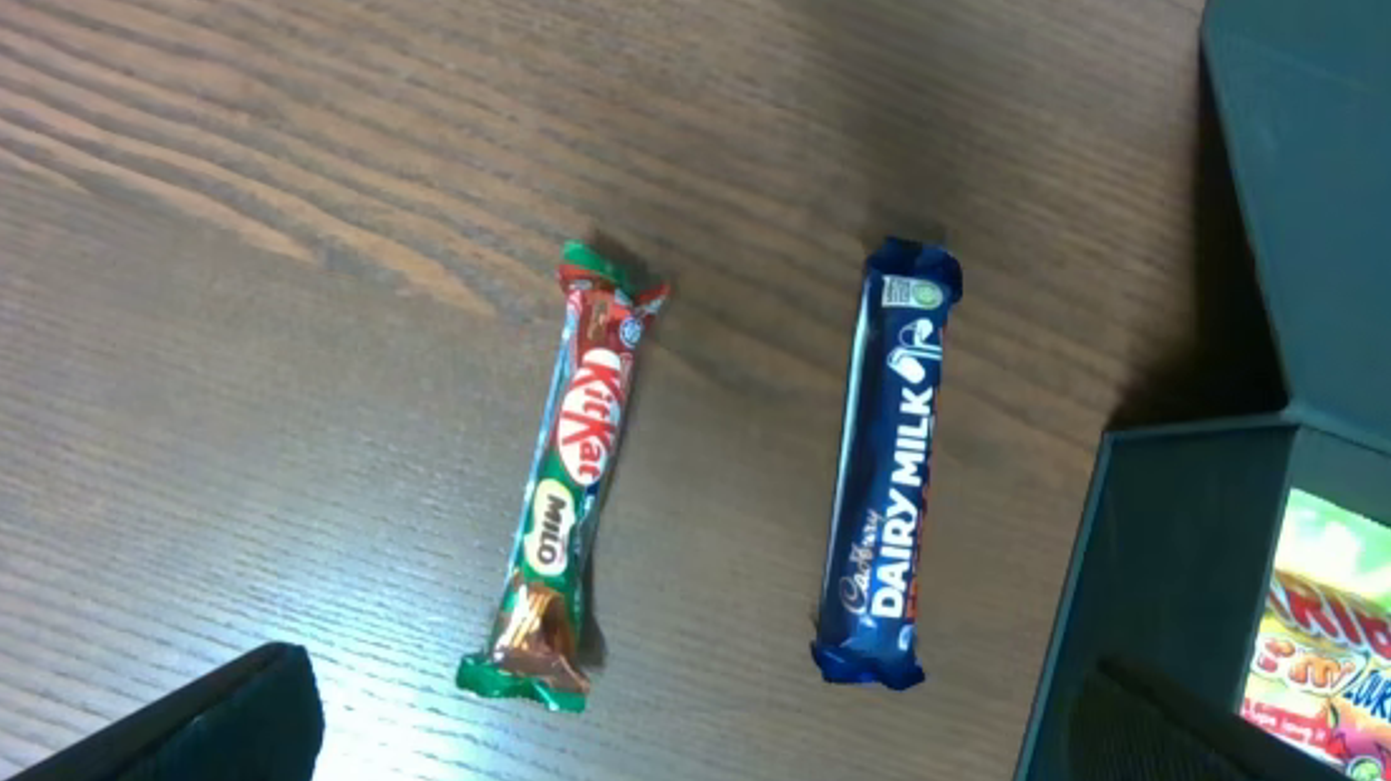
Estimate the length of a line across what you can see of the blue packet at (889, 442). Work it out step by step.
True span ≈ 14.2 cm
Edges: (866, 681), (909, 242)
Span in the image = √((909 - 866)² + (681 - 242)²) = 441 px
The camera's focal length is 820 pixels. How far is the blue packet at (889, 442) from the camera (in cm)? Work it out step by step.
Depth = focal length · true span / span in the image = 820 · 14.2 / 441 = 26.4 cm
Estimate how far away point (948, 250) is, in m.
0.294
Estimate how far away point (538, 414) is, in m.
0.272
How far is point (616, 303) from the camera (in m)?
0.250
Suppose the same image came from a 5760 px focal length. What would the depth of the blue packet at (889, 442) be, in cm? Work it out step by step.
Depth = focal length · true span / span in the image = 5760 · 14.2 / 441 = 185.5 cm
